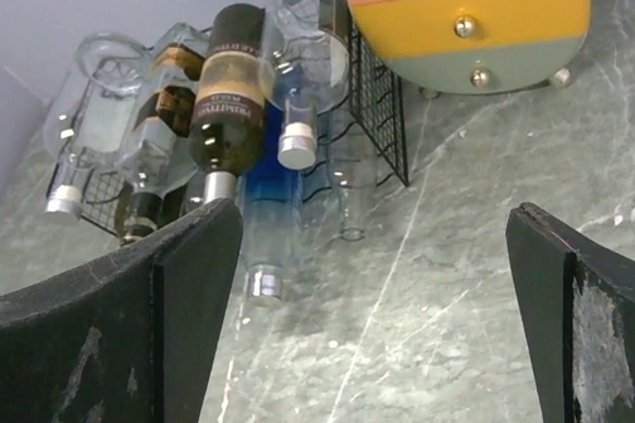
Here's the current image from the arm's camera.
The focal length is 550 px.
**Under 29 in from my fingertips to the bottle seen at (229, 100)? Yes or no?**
yes

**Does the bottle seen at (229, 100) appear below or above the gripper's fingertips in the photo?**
above

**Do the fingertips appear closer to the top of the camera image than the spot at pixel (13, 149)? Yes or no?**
no

